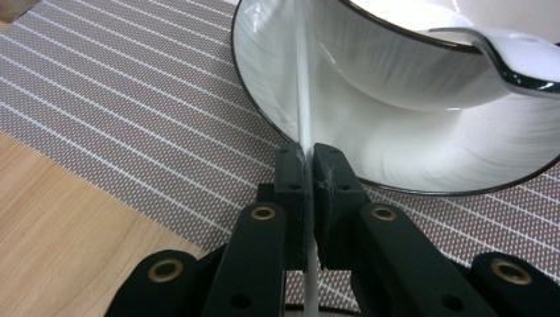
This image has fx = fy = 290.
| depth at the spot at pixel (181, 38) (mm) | 191 |
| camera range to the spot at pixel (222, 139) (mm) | 156 |
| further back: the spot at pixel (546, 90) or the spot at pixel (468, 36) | spot at pixel (468, 36) |
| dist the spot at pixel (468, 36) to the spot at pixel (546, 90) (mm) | 36 |
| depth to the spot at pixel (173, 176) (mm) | 147 |
